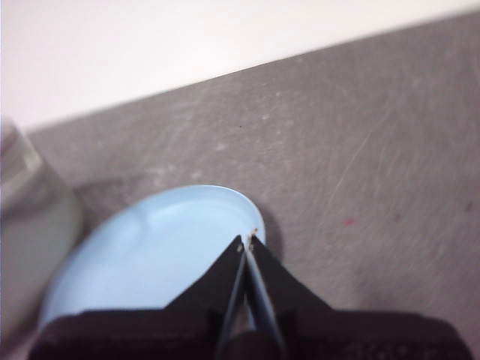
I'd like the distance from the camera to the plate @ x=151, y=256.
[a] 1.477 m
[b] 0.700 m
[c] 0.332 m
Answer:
c
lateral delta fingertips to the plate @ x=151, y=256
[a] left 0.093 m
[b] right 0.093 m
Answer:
a
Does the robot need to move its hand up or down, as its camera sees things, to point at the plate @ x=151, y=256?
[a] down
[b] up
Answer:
a
